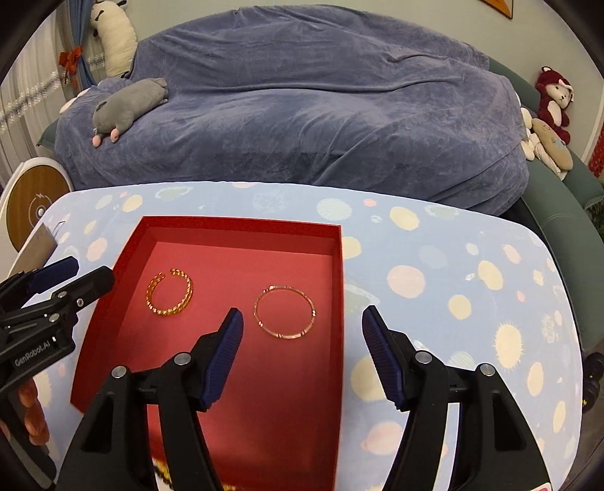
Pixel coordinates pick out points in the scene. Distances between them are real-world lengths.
measured distance the spot at (359, 196) to the spot at (123, 242) - 37 cm
3D dist the spot at (432, 369) to the spot at (395, 178) - 78 cm
the spot at (123, 242) z-depth - 28 cm
the spot at (359, 196) z distance from camera - 34 cm
the spot at (247, 382) camera range - 18 cm
the spot at (432, 369) compared to the spot at (395, 178), nearer - The spot at (432, 369)
depth to the spot at (233, 114) - 68 cm
the spot at (216, 76) camera range - 84 cm
